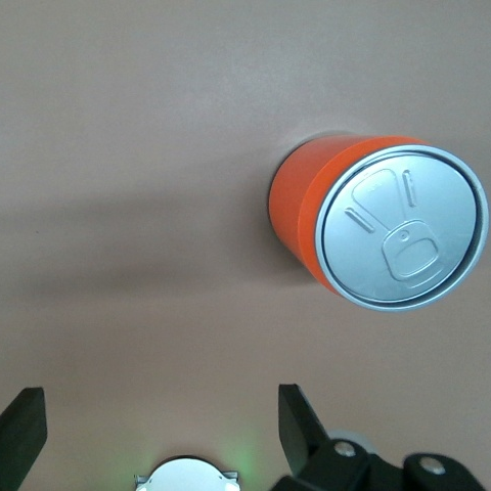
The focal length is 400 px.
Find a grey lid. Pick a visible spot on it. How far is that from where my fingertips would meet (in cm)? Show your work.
Where the fingertips would meet: pixel (162, 391), depth: about 16.4 cm
Grey lid: pixel (403, 224), depth: about 37.5 cm
Ahead = object depth - fingertip depth = 37.5 - 16.4 = 21.1 cm
Right of the fingertips: about 21.6 cm
Down from the fingertips: about -8.1 cm
Straight-line distance = sqrt(ahead^2 + right^2 + down^2) = sqrt(21.1^2 + 21.6^2 + (-8.1)^2) = 31.3 cm
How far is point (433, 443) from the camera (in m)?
0.687
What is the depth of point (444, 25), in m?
0.510
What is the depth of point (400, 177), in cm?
36.4
